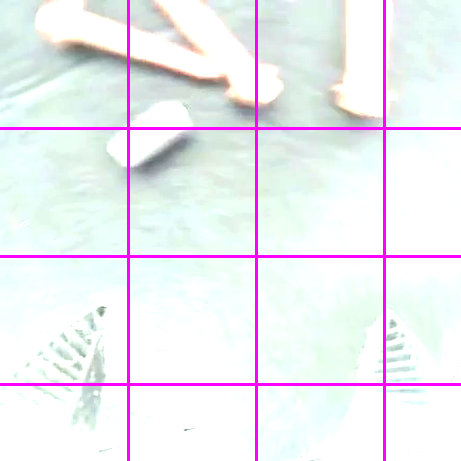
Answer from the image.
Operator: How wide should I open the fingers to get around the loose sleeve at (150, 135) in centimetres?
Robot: 1.8
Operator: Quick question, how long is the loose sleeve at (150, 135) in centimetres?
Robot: 4.1
